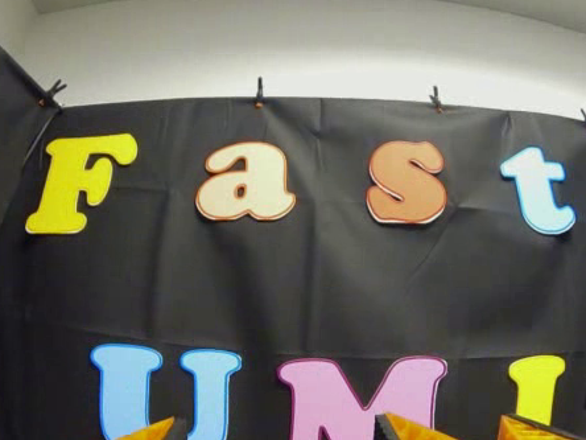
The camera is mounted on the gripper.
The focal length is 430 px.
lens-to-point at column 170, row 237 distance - 84.4 cm
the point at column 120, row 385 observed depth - 70.7 cm
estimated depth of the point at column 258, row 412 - 68.4 cm
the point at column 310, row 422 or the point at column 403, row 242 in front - The point at column 310, row 422
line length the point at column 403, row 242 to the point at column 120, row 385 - 65.2 cm
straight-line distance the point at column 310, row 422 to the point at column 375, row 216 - 48.3 cm
